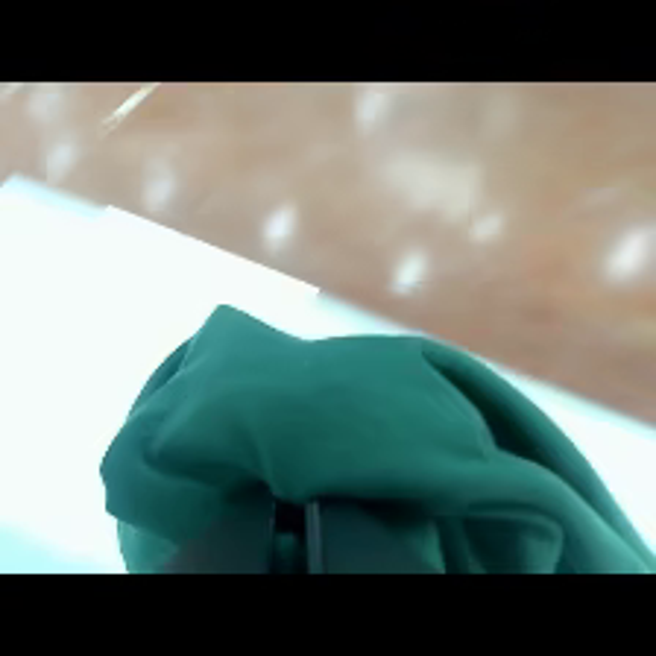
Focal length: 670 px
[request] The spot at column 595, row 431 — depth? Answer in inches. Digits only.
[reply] 23.8
